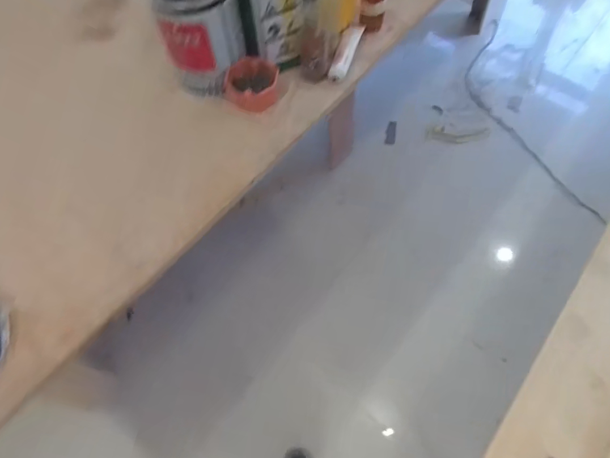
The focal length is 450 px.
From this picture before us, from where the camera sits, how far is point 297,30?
0.887 meters

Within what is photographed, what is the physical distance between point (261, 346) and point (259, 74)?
0.936 meters

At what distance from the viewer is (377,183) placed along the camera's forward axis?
171.6cm

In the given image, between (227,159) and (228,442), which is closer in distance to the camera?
(227,159)

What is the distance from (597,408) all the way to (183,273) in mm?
1244

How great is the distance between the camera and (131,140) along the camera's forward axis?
33.70 inches

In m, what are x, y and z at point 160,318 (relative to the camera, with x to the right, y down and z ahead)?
(-0.480, 0.296, 1.500)

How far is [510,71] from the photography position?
1.957 metres

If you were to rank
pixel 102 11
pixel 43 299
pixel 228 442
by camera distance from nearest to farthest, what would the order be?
pixel 43 299, pixel 102 11, pixel 228 442

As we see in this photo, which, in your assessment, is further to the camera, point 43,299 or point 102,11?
point 102,11

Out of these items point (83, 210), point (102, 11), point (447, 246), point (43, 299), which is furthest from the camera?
point (447, 246)

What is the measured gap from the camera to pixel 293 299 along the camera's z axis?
5.226ft

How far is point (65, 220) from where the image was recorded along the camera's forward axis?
80.6 cm

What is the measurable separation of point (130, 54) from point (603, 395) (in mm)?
980

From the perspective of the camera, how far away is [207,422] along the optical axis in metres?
1.433

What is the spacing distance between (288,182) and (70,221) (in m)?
0.984

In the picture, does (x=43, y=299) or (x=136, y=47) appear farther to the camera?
(x=136, y=47)

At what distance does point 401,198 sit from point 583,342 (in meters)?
1.121

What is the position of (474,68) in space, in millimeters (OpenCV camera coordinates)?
(733, -693, 1961)

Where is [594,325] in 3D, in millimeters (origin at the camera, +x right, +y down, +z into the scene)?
(388, 129, 607)

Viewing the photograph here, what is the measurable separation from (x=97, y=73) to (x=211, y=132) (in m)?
0.241

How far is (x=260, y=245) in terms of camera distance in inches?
64.67

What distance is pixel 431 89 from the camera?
6.252 feet
